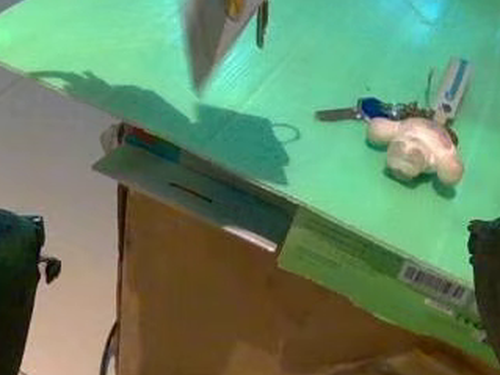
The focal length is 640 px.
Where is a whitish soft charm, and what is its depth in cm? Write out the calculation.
Location: (422, 148)
Edge pixels: (416, 118), (416, 176)
Apparent size = 176 - 118 = 58 px
Actual size ≈ 3.2 cm
Depth = focal length · actual size / apparent size = 640 · 3.2 / 58 = 35.3 cm
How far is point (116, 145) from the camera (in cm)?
38.6
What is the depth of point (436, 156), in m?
0.334
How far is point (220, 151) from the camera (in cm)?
33.5
